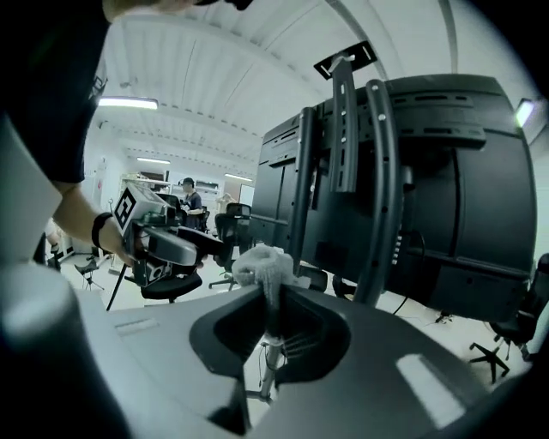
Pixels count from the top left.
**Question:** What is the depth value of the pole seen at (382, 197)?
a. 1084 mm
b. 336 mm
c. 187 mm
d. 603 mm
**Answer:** c. 187 mm

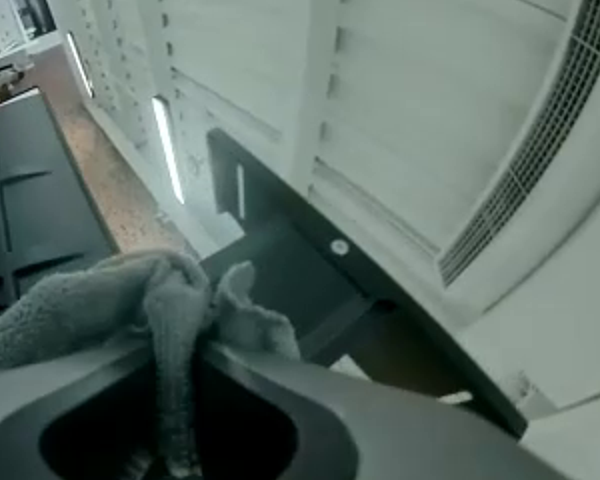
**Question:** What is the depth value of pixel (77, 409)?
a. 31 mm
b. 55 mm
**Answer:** b. 55 mm

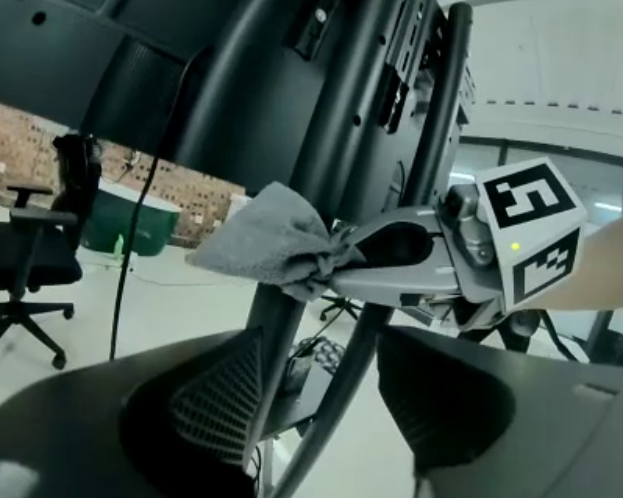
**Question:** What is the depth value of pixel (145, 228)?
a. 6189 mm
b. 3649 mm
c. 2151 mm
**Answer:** c. 2151 mm

